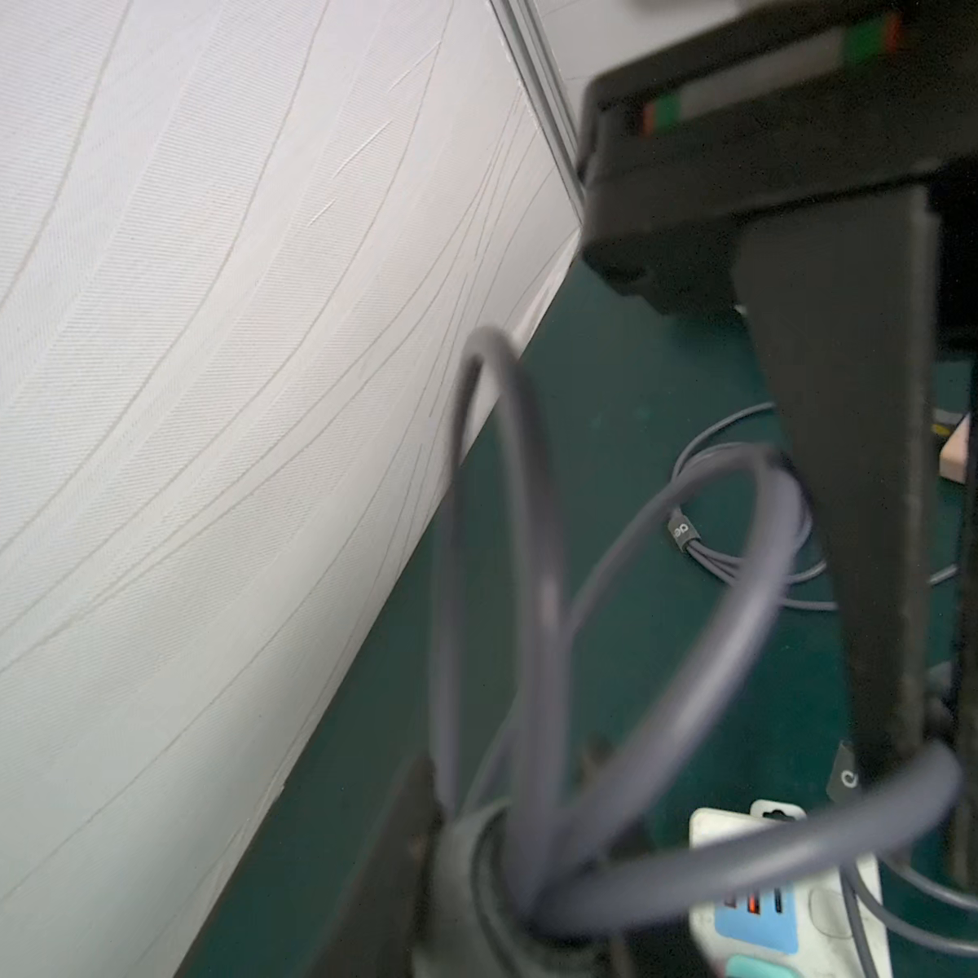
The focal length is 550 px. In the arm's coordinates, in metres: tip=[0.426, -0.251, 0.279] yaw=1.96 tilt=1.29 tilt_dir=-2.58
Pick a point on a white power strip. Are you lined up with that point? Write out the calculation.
White power strip: pixel (778, 931)
Spot straight below the gripper: (485, 782)
Error right in the image ≈ 0.008 m
Error up in the image ≈ 0.002 m
Image right, in the arm's axes = (cos(yaw), sin(yaw)) = (cos(1.96), sin(1.96)) = (-0.379, 0.925)
Image up, in the arm's axes = (-sin(yaw), cos(yaw)) = (-0.925, -0.379)
Move = error right × image right + error up × image up = 0.008 × (-0.379, 0.925) + 0.002 × (-0.925, -0.379) = (-0.005, 0.007) m
Target = tip + move = (0.426, -0.251) + (-0.005, 0.007) = (0.421, -0.244) m
Distance to move = √((-0.005)² + 0.007²) = 0.009 m
Lined up (within 0.02 m)? 0.009 < 0.02, so yes
